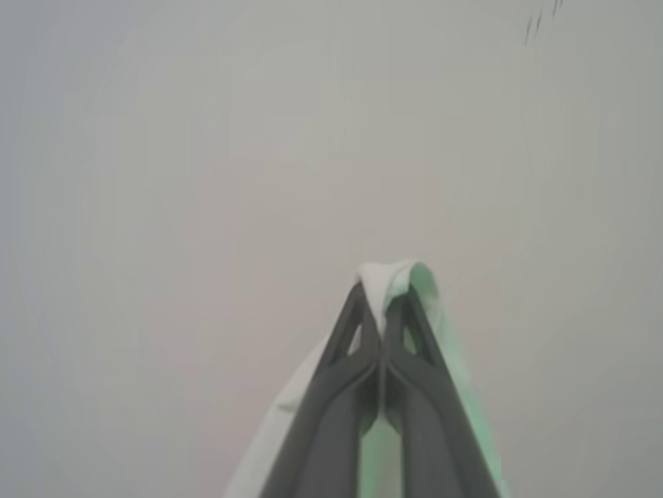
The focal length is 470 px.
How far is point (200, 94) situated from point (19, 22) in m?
0.185

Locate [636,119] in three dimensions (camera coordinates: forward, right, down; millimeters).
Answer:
(311, 219, -92)

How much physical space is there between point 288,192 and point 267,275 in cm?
7.1

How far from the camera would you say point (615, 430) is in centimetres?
30.0

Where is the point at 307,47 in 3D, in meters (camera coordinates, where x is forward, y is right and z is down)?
(0.377, -0.019, -0.164)

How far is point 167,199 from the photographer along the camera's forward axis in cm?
41.5

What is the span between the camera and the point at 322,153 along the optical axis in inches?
15.07

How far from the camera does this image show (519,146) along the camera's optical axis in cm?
33.7

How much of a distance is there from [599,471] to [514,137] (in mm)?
236

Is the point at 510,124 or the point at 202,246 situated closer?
the point at 510,124

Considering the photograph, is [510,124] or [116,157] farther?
[116,157]

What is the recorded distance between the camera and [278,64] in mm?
384

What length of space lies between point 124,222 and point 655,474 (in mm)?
442

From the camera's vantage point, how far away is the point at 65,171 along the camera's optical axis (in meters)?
0.433

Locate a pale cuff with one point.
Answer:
[257,471]

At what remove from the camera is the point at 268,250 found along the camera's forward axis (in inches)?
15.66

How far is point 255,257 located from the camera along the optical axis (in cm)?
40.1
